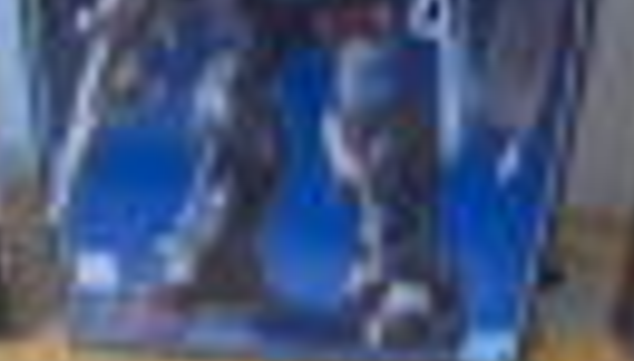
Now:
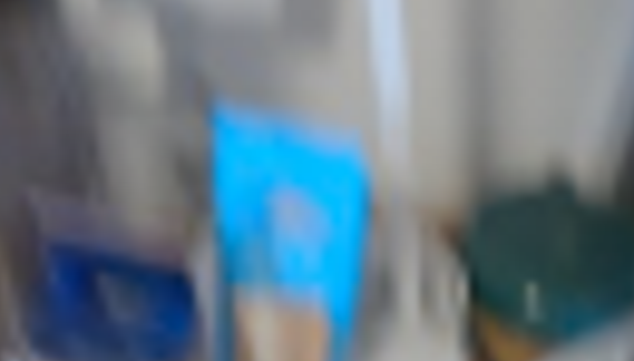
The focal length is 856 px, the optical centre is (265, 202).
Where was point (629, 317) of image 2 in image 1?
out of view
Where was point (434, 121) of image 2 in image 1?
out of view
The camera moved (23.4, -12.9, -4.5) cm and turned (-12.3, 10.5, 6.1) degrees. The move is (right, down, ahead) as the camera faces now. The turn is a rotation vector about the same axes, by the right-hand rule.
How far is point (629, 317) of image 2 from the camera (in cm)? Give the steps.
In image 1: out of view, so can't triangulate
Estimated depth: about 45.1 cm
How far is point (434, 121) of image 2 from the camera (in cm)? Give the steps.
In image 1: out of view, so can't triangulate
Estimated depth: about 53.7 cm
